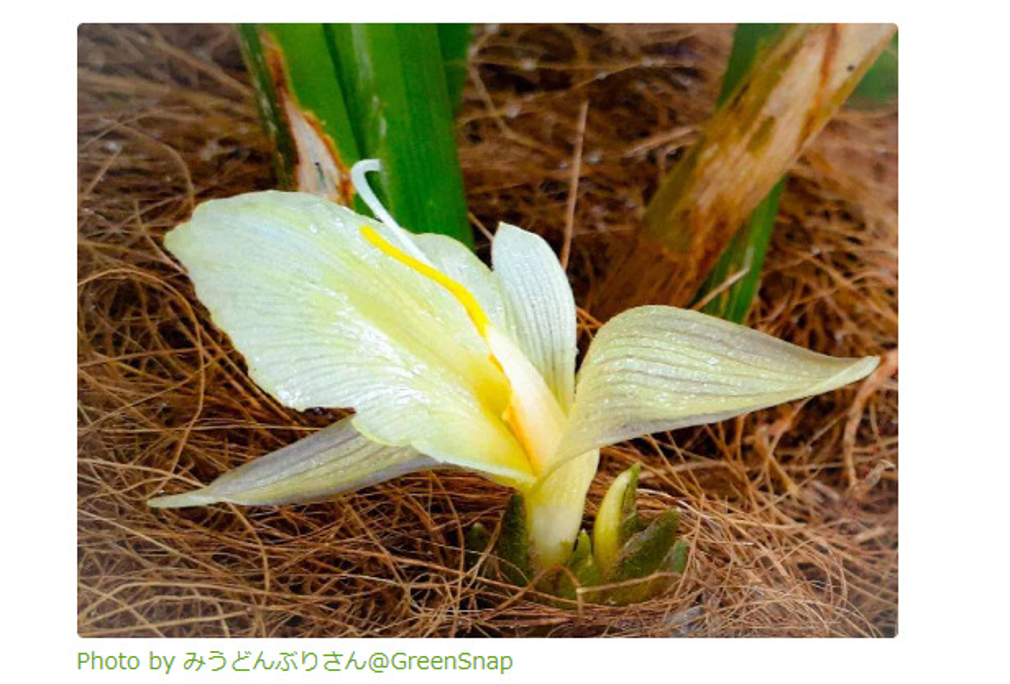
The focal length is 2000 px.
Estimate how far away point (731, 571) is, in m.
0.18
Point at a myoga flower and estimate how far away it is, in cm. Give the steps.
Position in the image: (457, 358)
Endpoints: (211, 314), (861, 378)
Size in the image = √((861 − 211)² + (378 − 314)²) = 653 px
Physical size ≈ 5.5 cm
Distance from the camera = focal length × physical size / size in the image = 2000 × 5.5 / 653 = 16.8 cm
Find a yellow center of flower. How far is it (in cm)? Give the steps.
Position in the image: (509, 361)
Endpoints: (368, 227), (555, 446)
Size in the image = √((555 − 368)² + (446 − 227)²) = 288 px
Physical size ≈ 2.4 cm
Distance from the camera = focal length × physical size / size in the image = 2000 × 2.4 / 288 = 16.7 cm
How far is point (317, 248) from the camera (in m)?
0.17
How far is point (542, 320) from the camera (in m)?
0.17
